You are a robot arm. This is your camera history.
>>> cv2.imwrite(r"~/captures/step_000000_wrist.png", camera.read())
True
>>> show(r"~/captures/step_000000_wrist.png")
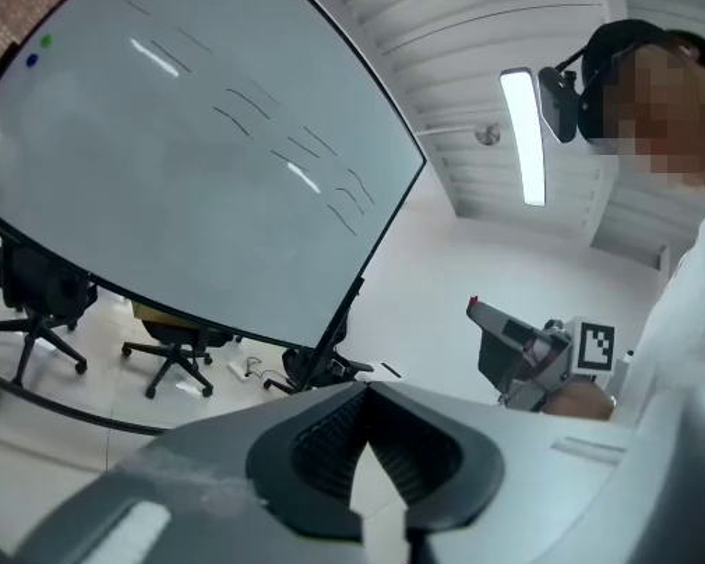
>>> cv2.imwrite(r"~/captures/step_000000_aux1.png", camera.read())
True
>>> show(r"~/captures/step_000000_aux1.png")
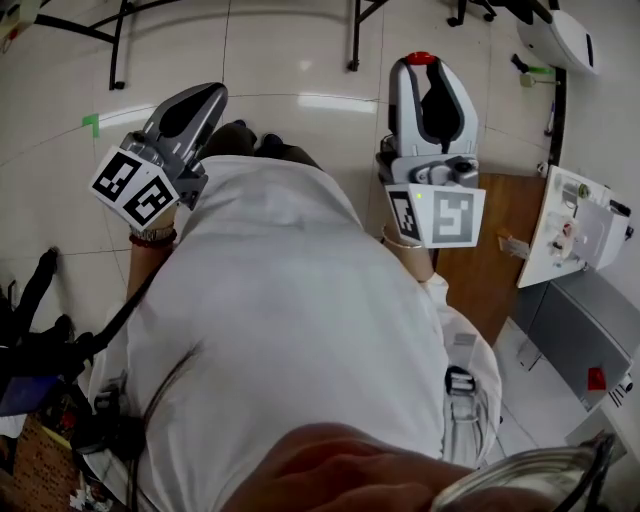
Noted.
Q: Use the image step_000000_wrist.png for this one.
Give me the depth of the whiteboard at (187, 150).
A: 32.4 cm
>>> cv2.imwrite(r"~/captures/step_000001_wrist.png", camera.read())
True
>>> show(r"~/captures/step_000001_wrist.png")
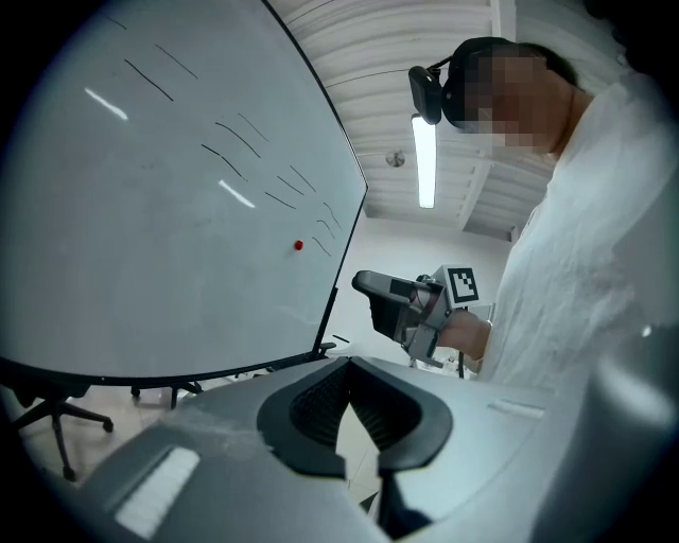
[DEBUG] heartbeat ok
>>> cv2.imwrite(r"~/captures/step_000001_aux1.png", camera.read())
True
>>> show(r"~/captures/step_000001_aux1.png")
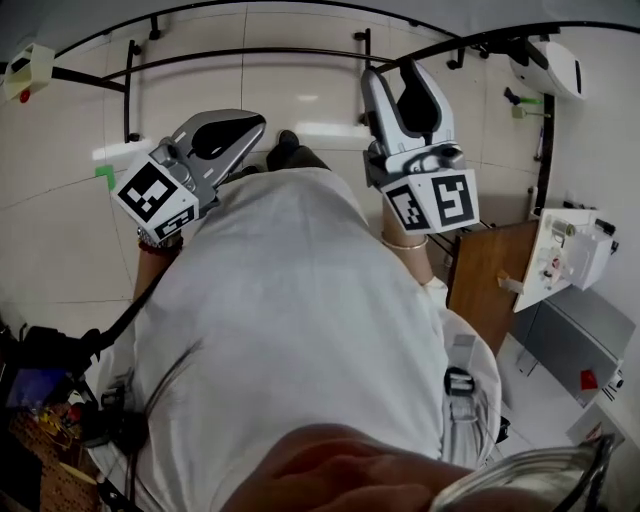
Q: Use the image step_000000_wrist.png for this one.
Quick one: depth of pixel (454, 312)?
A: 210.5 cm
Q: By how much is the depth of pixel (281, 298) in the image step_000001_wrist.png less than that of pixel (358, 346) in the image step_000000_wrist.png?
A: 206.4 cm
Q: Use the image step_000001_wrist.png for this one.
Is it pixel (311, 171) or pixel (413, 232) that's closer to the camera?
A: Pixel (311, 171)
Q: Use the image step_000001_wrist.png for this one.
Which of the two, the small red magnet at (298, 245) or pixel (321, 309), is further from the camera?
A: Pixel (321, 309)
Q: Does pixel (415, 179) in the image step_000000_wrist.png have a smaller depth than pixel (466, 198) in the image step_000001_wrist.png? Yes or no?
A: Yes
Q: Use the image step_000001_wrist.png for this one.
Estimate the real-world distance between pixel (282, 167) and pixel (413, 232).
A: 254.2 cm
